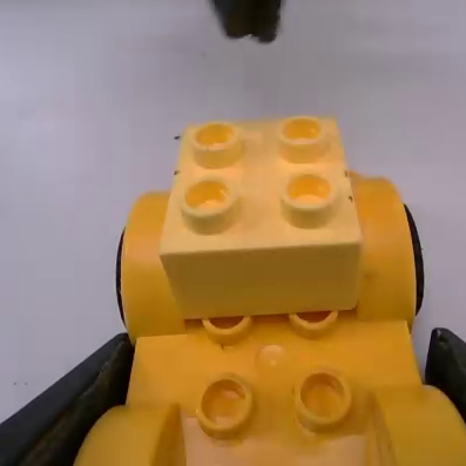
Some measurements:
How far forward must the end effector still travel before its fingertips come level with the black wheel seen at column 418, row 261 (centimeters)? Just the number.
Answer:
0.8
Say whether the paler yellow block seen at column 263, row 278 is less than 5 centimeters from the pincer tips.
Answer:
yes
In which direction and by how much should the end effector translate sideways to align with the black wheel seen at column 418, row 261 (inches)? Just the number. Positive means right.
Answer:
1.1
